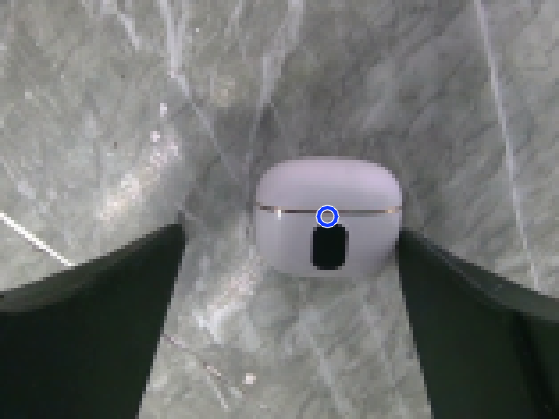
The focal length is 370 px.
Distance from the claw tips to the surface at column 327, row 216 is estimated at 0.029 meters.
